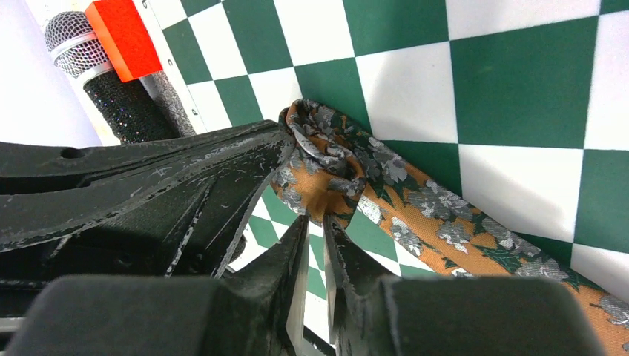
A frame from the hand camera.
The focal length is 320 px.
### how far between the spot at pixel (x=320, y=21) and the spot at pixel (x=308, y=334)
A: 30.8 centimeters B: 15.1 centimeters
A

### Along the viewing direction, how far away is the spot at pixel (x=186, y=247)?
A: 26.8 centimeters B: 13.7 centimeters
B

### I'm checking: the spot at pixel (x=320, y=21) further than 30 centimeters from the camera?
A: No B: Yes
A

